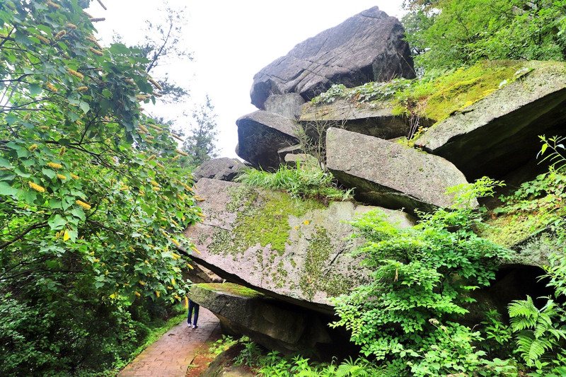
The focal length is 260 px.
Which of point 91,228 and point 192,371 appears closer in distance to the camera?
point 91,228

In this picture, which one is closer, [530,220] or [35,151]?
[35,151]

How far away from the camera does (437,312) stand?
2822 millimetres

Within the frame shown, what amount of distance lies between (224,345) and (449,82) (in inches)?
323

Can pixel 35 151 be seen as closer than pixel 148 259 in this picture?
Yes

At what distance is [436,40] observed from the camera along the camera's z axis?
21.7ft

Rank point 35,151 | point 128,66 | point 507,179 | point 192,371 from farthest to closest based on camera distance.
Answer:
point 192,371 > point 507,179 > point 128,66 > point 35,151

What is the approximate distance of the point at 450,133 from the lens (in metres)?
4.25

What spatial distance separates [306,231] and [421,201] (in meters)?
1.82

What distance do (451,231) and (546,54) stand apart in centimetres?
396

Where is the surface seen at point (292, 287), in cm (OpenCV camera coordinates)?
(14, 148, 394)

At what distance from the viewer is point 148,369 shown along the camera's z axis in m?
6.12

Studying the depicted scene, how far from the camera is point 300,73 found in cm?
1094

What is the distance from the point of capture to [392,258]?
10.8 feet

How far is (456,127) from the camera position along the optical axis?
4230 mm

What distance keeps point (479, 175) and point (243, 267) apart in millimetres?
4406

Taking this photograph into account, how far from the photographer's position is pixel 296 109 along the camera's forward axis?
10.1 m

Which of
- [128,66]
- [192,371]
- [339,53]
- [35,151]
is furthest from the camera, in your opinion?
[339,53]

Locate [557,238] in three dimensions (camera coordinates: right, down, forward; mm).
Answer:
(3011, 543, 2896)

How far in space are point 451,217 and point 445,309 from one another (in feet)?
3.45

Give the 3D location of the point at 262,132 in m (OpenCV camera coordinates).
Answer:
(-0.65, -1.73, 8.19)

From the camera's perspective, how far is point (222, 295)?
16.0 feet

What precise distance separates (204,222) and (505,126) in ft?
16.7
